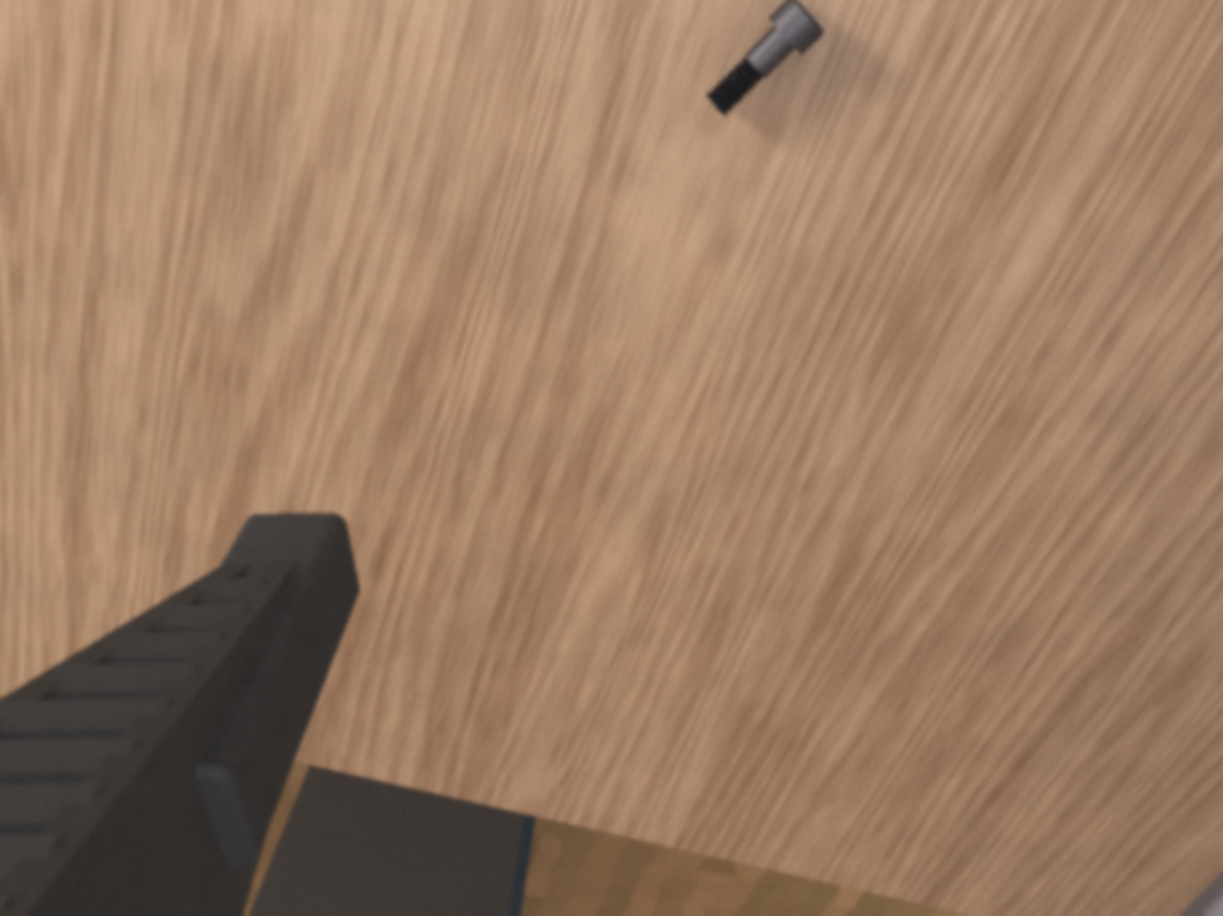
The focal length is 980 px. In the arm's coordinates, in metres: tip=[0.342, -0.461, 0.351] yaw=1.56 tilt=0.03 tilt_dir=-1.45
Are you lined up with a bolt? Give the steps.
Bolt: at (768, 54)
Where the gripper would land: (755, 6)
Offset right in the picture ≈ 0.004 m
Offset up in the picture ≈ -0.015 m
Picture right, in the arm's axes = (cos(yaw), sin(yaw)) = (cos(1.56), sin(1.56)) = (0.011, 1.000)
Picture up, in the arm's axes = (-sin(yaw), cos(yaw)) = (-1.000, 0.011)
Move = offset right × picture right + offset up × picture up = 0.004 × (0.011, 1.000) + (-0.015) × (-1.000, 0.011) = (0.015, 0.004) m
Target = tip + move = (0.342, -0.461) + (0.015, 0.004) = (0.357, -0.457) m
Length of the move = √(0.015² + 0.004²) = 0.016 m
Lined up (within 0.02 m)? 0.016 < 0.02, so yes
